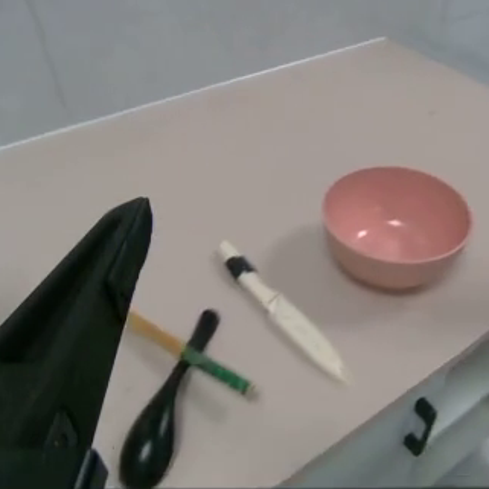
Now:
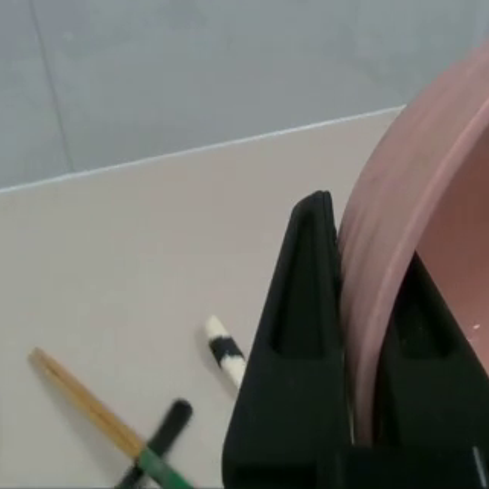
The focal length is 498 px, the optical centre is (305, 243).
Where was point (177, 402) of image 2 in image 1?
[206, 312]
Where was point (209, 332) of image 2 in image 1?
[224, 254]
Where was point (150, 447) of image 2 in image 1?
[190, 345]
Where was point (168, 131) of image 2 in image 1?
[157, 74]
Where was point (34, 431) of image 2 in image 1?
hidden
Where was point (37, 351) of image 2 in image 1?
hidden
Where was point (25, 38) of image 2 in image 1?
out of view
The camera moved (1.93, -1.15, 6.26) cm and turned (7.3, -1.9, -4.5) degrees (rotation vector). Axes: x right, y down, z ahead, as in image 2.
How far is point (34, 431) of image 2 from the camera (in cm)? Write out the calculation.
In image 1: hidden, so can't triangulate
Estimated depth ≈ 38.6 cm
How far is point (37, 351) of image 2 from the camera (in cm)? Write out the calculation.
In image 1: hidden, so can't triangulate
Estimated depth ≈ 45.2 cm
